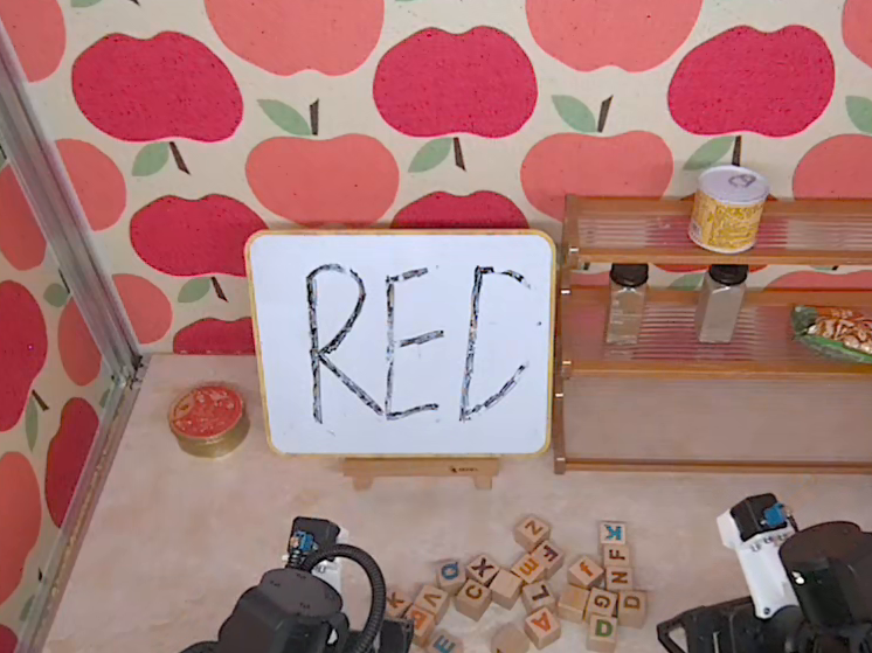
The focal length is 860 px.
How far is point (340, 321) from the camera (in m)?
0.982
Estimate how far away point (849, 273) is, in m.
1.160
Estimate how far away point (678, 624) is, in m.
0.692
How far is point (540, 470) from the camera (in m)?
1.102
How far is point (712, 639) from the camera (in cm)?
66.9
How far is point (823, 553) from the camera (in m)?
0.567
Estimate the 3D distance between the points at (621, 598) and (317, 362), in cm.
44.2
